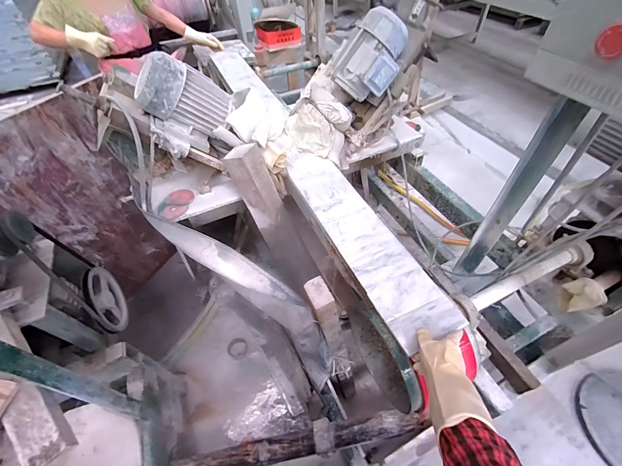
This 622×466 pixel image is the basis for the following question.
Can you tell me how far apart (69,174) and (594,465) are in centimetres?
208.2

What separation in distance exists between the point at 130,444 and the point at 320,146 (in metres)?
1.01

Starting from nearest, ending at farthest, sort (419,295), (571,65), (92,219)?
(571,65)
(419,295)
(92,219)

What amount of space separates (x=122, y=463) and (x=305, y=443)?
1.572 ft

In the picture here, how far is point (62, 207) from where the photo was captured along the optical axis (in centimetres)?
102.2

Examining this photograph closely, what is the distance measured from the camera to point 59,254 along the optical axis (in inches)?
32.73

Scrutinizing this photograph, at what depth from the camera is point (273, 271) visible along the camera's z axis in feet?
4.08

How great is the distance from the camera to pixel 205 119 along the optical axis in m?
0.81

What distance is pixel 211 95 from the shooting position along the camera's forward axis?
0.80m

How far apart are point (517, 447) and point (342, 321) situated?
882 millimetres

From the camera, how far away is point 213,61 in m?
1.54

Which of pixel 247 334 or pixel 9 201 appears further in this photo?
pixel 247 334

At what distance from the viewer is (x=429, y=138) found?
7.456 ft

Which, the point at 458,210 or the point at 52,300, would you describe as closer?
the point at 52,300

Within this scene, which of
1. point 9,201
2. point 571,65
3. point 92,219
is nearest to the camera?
point 571,65

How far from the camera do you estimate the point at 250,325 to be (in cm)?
135.1

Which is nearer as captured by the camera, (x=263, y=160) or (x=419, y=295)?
(x=419, y=295)

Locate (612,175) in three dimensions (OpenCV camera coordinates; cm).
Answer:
(81.1, -15.3, 78.6)

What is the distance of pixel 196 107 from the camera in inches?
30.93

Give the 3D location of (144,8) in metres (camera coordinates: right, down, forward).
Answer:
(-0.835, -1.126, 1.465)

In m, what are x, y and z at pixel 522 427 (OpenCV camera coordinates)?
(0.832, 0.767, 1.152)

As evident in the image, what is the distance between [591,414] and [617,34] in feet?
4.49

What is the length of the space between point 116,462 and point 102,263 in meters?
0.80
